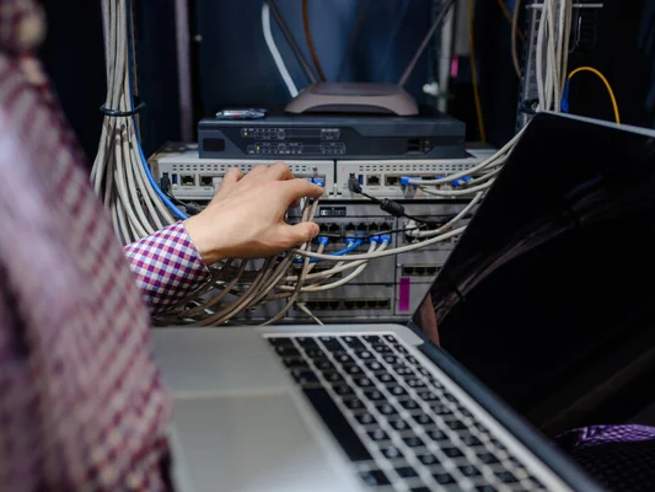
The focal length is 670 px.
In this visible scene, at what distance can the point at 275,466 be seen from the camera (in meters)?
0.40

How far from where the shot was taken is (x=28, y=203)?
261 mm

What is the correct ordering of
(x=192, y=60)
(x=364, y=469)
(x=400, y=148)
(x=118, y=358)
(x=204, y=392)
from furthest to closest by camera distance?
(x=192, y=60), (x=400, y=148), (x=204, y=392), (x=364, y=469), (x=118, y=358)

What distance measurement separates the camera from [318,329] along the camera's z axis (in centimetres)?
65

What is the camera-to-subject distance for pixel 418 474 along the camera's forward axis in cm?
42

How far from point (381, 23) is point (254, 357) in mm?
1209

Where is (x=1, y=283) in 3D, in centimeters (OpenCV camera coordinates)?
(-12, 1, 25)

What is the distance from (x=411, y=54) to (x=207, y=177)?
2.24 feet

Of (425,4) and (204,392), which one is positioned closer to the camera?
(204,392)

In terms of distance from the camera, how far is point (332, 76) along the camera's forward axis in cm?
163

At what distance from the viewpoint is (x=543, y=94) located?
1.13m

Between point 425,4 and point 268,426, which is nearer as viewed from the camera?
point 268,426

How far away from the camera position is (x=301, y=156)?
1.20m

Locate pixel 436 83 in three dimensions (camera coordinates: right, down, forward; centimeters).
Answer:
(26, -39, 159)

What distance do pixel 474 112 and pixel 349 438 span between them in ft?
4.37

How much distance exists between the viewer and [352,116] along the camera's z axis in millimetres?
1252

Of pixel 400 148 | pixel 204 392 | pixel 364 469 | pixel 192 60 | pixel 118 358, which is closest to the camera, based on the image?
pixel 118 358

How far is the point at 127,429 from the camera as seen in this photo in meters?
0.31

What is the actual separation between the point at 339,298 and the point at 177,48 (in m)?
0.68

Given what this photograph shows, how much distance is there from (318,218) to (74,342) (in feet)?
3.14

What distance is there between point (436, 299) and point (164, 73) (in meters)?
1.05

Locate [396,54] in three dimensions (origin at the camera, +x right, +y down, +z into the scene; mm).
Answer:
(166, -462, 1614)
